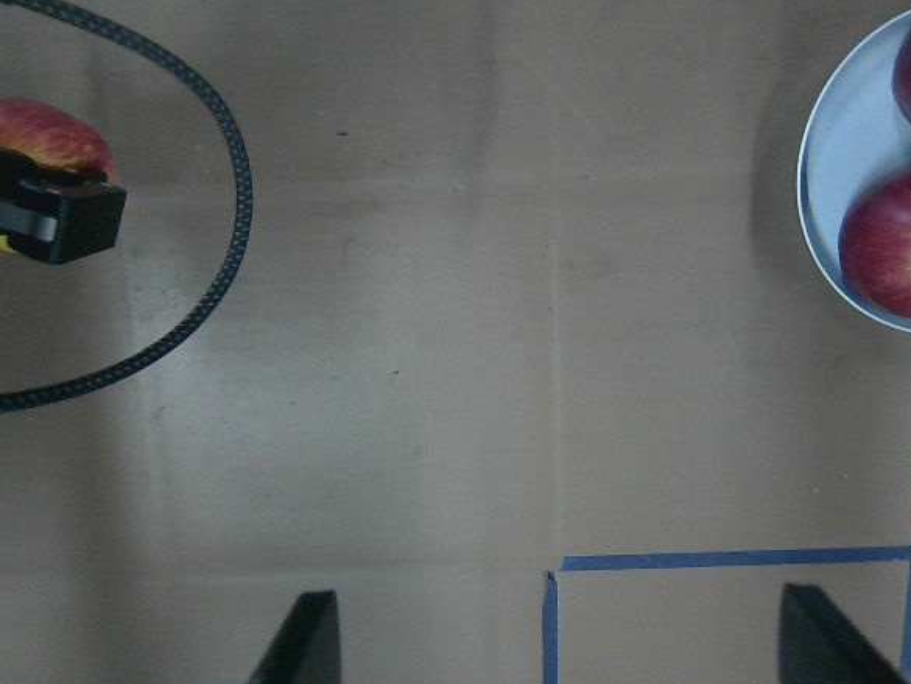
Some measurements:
hand lateral shift for the plate @ (860, 141):
19 cm to the right
forward reach from the gripper tips to the plate @ (860, 141):
26 cm
